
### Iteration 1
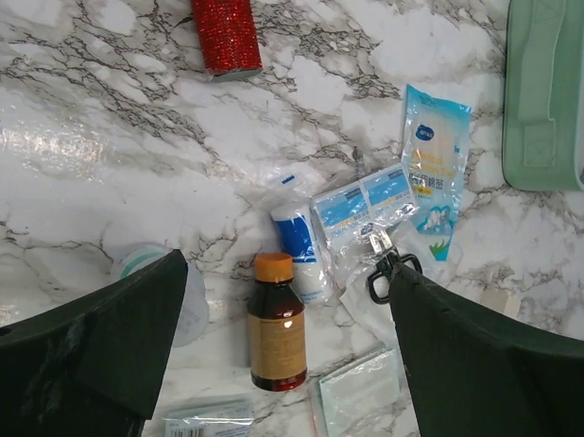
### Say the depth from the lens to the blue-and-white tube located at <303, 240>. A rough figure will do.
approximately 29 cm

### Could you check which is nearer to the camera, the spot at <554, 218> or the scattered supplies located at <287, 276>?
the scattered supplies located at <287, 276>


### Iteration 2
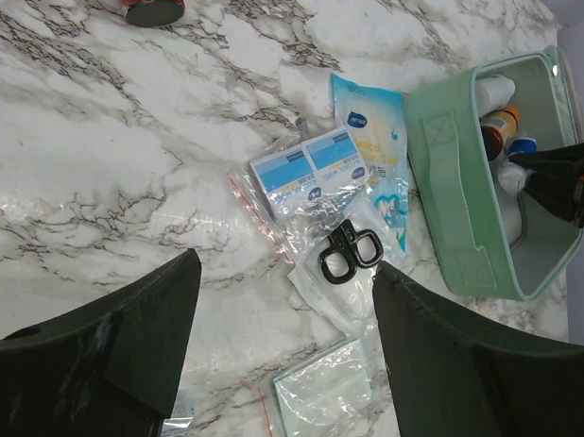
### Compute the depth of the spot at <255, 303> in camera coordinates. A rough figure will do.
approximately 29 cm

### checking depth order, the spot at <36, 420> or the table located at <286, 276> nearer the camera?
the spot at <36, 420>

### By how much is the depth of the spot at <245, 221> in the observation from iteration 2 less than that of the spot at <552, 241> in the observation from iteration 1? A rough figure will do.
26 cm

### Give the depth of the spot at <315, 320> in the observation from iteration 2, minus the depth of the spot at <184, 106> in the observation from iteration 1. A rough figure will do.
6 cm


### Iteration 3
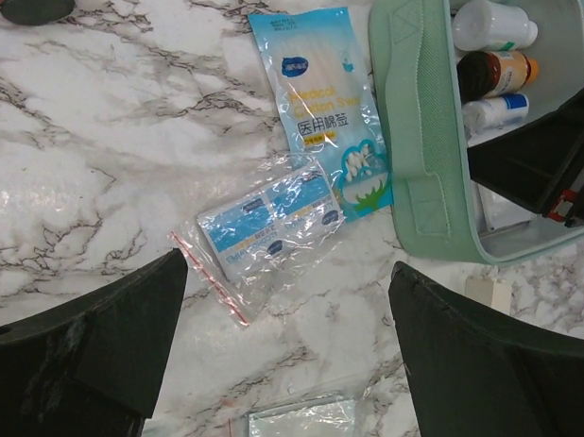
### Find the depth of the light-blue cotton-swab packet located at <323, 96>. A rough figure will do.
approximately 31 cm

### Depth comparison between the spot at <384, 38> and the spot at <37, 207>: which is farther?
the spot at <384, 38>


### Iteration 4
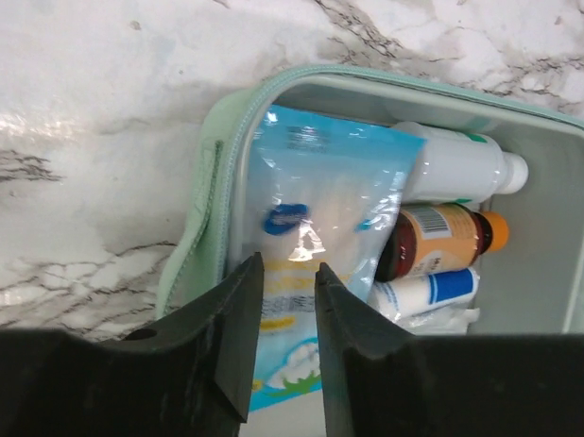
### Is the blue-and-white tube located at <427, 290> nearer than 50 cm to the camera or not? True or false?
true


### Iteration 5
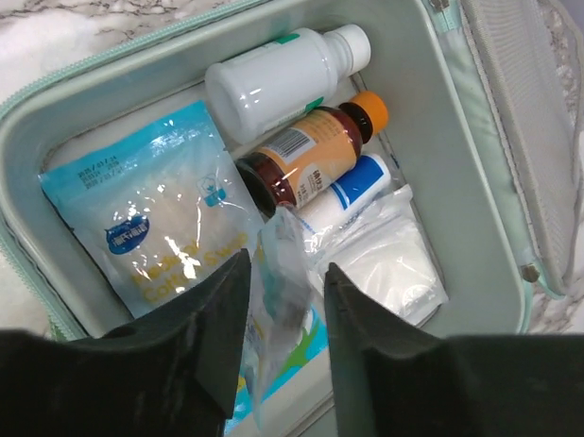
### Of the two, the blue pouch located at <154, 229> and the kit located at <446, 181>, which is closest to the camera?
the blue pouch

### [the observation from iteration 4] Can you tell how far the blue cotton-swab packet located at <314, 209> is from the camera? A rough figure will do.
approximately 17 cm

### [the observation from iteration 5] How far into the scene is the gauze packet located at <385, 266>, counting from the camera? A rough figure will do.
approximately 26 cm

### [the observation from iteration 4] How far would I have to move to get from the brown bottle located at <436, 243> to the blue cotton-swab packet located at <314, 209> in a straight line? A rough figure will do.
approximately 8 cm

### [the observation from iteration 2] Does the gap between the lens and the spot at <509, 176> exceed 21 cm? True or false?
true

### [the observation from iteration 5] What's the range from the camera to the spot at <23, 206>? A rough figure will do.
approximately 14 cm

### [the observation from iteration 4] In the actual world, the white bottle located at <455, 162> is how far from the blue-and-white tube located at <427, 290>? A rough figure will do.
approximately 8 cm

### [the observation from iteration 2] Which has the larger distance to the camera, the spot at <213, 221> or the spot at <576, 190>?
the spot at <576, 190>

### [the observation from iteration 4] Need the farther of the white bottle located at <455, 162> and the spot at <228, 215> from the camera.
the white bottle located at <455, 162>

